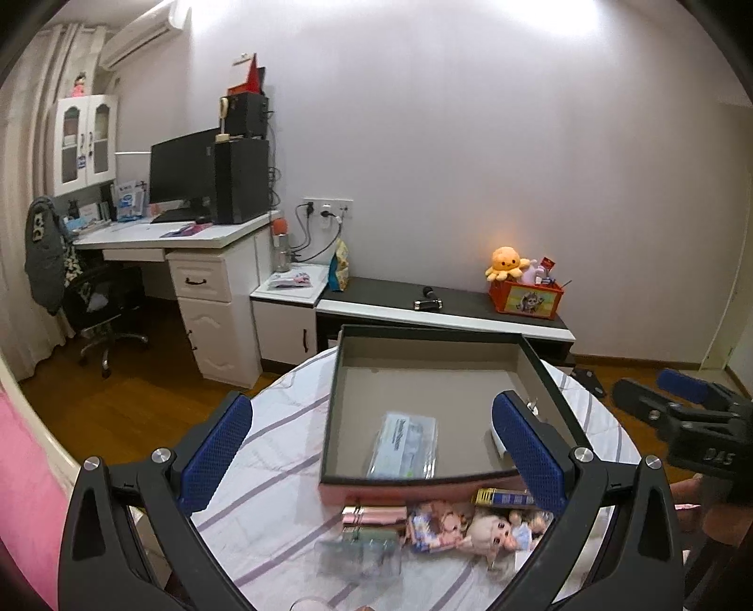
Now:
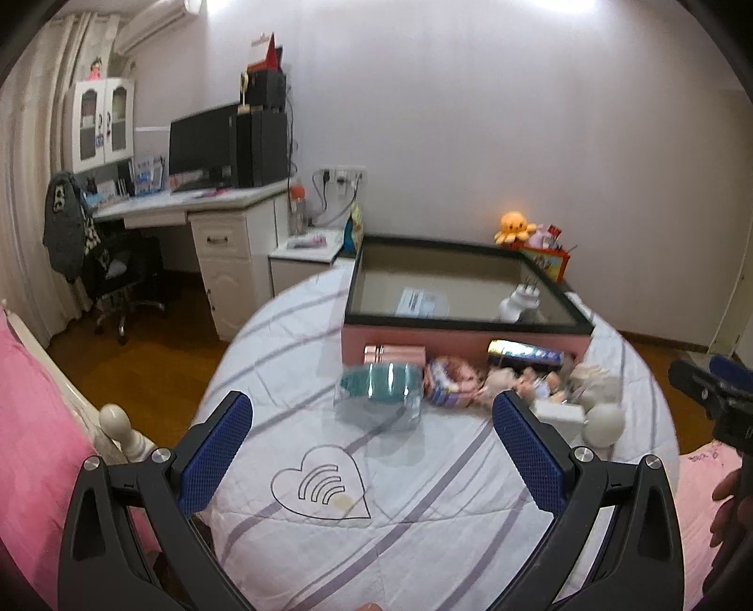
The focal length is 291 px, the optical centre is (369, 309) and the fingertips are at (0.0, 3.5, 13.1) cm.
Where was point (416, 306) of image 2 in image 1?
[401, 442]
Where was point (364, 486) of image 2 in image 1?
out of view
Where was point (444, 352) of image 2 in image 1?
[427, 499]
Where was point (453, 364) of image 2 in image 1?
[436, 511]
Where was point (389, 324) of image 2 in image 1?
[368, 485]
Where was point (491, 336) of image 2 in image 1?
[478, 484]
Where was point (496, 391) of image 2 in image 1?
[478, 545]
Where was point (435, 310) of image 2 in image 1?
[420, 448]
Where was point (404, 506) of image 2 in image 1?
out of view
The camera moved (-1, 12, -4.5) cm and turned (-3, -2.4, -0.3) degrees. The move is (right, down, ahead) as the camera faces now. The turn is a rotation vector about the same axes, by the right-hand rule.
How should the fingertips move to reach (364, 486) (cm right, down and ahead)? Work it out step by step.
In image 1: out of view, so can't triangulate
Estimated depth ≈ 17.1 cm
Right of the camera ≈ -0.4 cm
Down from the camera ≈ 12.0 cm
From the fingertips = (right, down, depth) − fingertips = (-0.4, 12.0, 17.1) − (0.0, 3.5, 13.1) = (-0.4, 8.5, 4.0) cm
Between the fingers? no
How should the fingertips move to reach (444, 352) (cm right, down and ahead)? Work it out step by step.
In image 1: (427, 499)
Lens distortion: too large to triangulate
Estimated depth ≈ 27.1 cm
Right of the camera ≈ 7.2 cm
Down from the camera ≈ 4.1 cm
From the fingertips = (right, down, depth) − fingertips = (7.2, 4.1, 27.1) − (0.0, 3.5, 13.1) = (7.2, 0.6, 14.0) cm
Between the fingers? no
